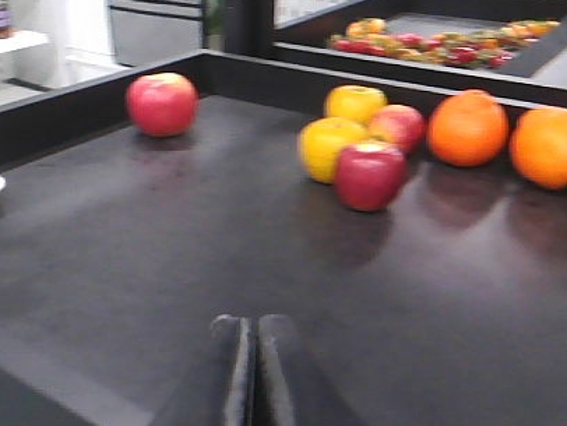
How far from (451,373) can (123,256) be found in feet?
1.08

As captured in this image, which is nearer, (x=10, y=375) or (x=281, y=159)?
(x=10, y=375)

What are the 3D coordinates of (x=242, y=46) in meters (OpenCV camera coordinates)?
(-0.072, -0.287, 1.184)

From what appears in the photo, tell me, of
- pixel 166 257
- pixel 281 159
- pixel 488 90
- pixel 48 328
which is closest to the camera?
pixel 48 328

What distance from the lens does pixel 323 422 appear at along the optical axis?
3.32 inches

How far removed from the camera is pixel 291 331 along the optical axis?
109mm

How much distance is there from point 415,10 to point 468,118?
1.06 meters

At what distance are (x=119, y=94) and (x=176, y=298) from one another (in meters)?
0.51

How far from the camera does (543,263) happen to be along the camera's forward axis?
0.69 metres

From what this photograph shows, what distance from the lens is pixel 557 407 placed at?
50.8 centimetres

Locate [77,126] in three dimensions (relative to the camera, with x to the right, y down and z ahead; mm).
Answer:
(-293, -123, 970)

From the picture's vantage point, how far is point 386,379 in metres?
0.53

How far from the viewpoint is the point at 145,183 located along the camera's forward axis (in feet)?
2.77

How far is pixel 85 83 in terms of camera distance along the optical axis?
38.93 inches

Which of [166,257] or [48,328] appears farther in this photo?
[166,257]

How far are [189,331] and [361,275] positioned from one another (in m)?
0.18

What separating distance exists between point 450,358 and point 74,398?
0.973 ft

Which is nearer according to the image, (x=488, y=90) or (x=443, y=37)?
(x=488, y=90)

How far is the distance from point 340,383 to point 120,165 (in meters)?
0.49

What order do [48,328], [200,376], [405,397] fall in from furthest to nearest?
[48,328] → [405,397] → [200,376]

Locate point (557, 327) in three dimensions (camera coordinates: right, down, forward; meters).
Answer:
(0.229, 0.096, 0.596)

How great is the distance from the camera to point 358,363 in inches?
21.43

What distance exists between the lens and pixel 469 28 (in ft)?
5.47
